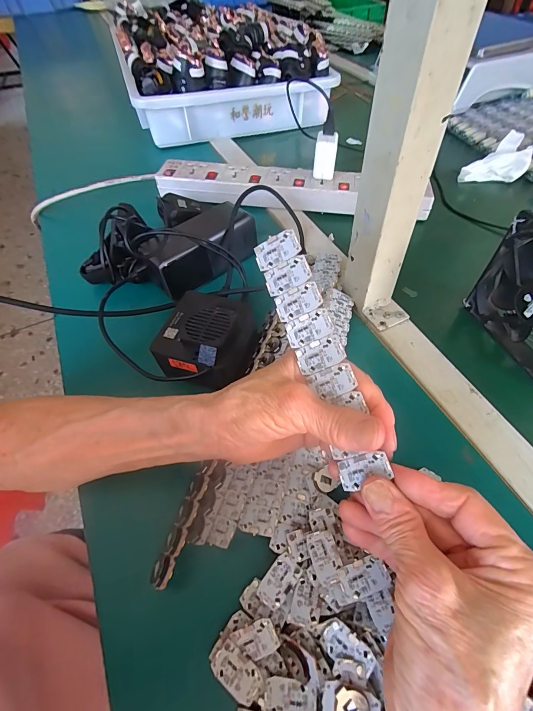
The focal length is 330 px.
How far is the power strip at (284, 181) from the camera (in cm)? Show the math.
Endpoints: (155, 179), (433, 201)
True span ≈ 39.5 cm
Span in pixels = √((433 − 155)² + (201 − 179)²) = 279 px
Depth = focal length × true span ÷ span in pixels = 330 × 39.5 ÷ 279 = 46.7 cm
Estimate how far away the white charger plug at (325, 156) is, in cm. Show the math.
Endpoints: (328, 134), (322, 181)
True span ≈ 6.3 cm
Span in pixels = √((328 − 322)² + (181 − 134)²) = 47 px
Depth = focal length × true span ÷ span in pixels = 330 × 6.3 ÷ 47 = 44.2 cm
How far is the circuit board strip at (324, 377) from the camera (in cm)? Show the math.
Endpoints: (273, 234), (369, 477)
True span ≈ 15.7 cm
Span in pixels = √((369 − 273)² + (477 − 234)²) = 261 px
Depth = focal length × true span ÷ span in pixels = 330 × 15.7 ÷ 261 = 19.9 cm
